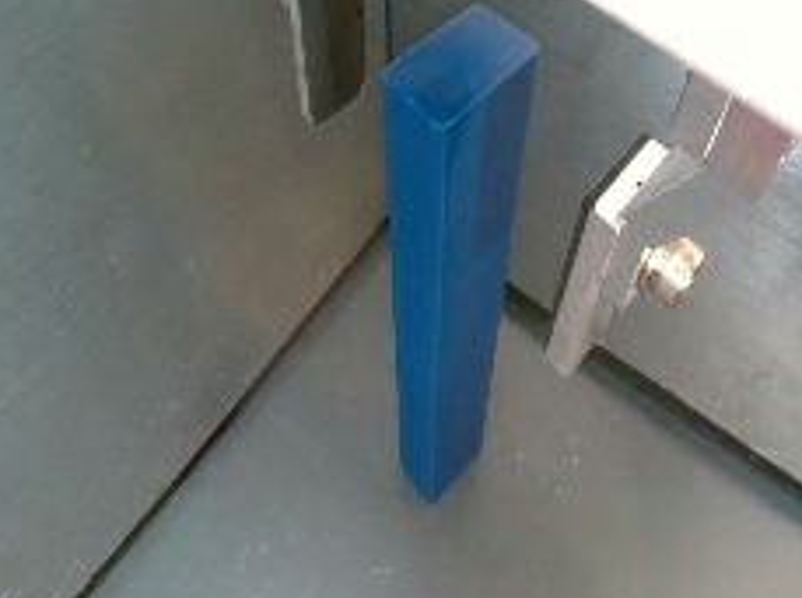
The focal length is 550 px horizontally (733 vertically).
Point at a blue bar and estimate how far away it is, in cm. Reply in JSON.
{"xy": [457, 99], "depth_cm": 11.7}
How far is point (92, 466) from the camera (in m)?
0.21
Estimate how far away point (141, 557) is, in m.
0.23
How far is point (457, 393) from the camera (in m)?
0.19
